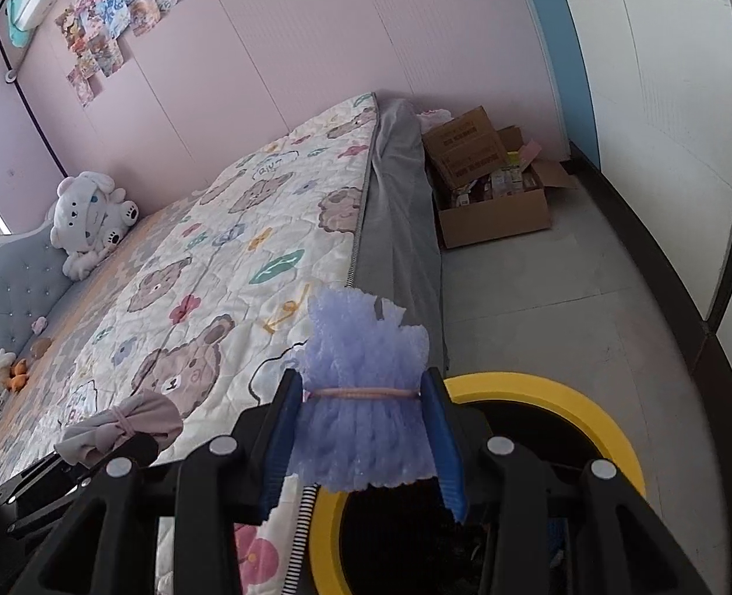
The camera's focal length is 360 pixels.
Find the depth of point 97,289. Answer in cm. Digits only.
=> 133.0
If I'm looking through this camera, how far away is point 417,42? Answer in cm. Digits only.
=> 116.8
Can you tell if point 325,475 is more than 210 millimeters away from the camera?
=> no
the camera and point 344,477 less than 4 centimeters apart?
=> no
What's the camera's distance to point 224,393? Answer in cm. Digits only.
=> 40.4
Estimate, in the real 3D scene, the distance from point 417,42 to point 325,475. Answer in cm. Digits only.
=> 153.4
